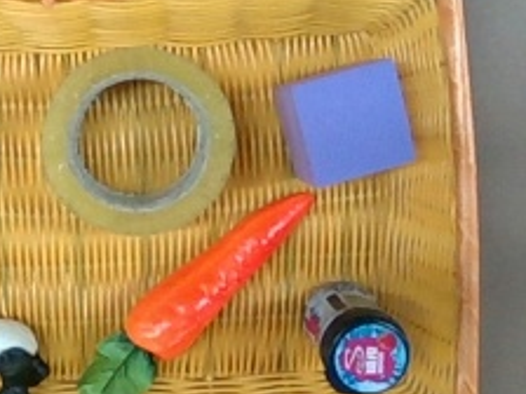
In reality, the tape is 110 mm wide.
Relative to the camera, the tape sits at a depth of 536 mm.
